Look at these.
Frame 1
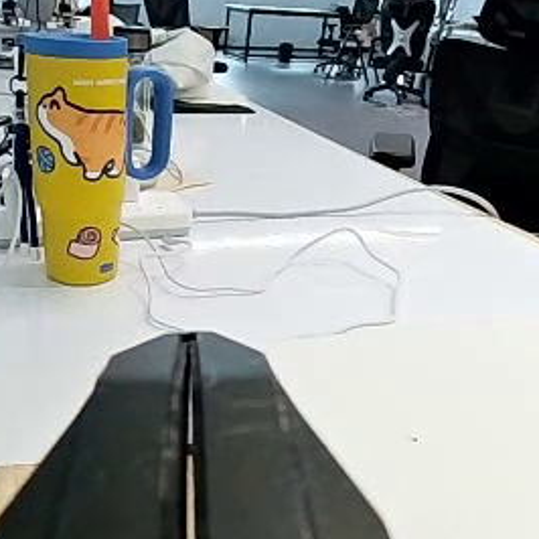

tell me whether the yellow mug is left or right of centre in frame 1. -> left
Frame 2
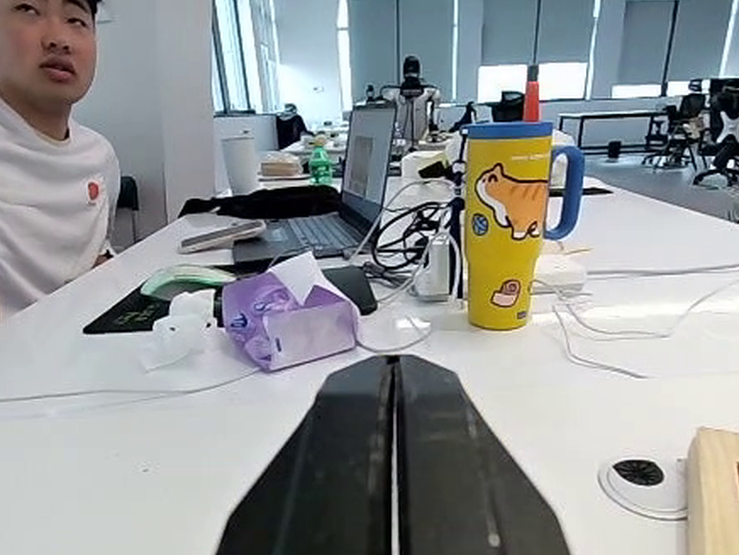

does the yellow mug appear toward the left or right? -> right
